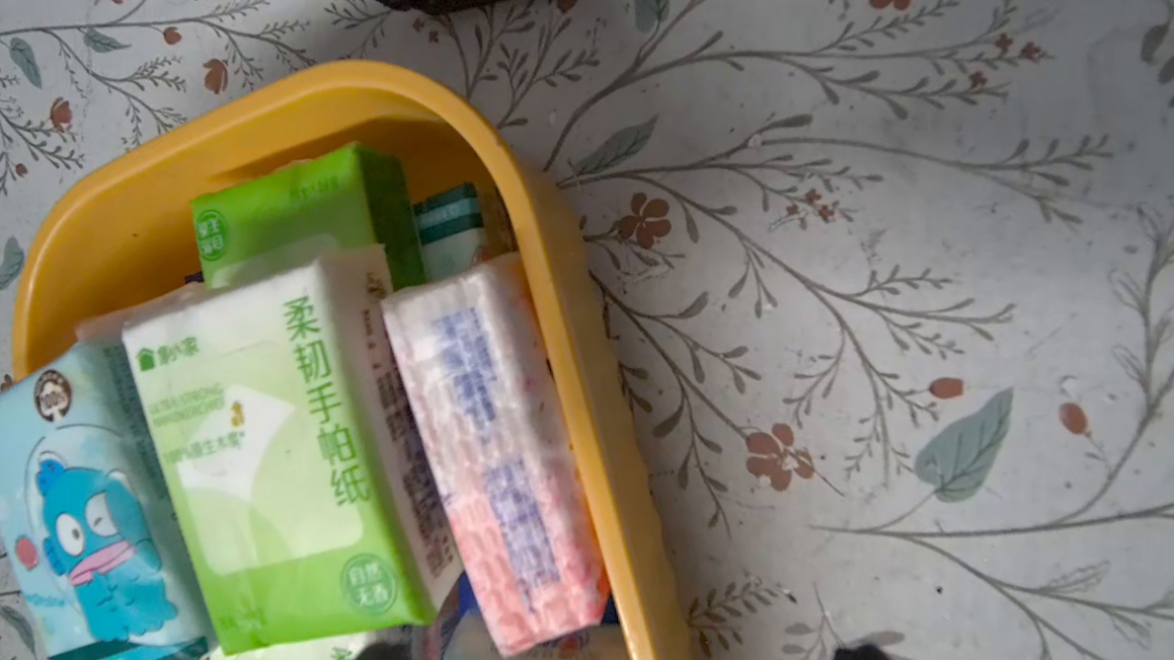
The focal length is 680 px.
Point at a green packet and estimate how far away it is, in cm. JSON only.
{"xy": [329, 204], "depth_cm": 17.3}
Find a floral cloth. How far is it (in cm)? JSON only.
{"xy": [1099, 199], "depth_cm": 17.9}
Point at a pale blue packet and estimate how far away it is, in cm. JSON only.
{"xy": [60, 440], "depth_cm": 16.0}
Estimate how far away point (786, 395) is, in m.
0.20
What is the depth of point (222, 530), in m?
0.15
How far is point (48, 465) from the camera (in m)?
0.16
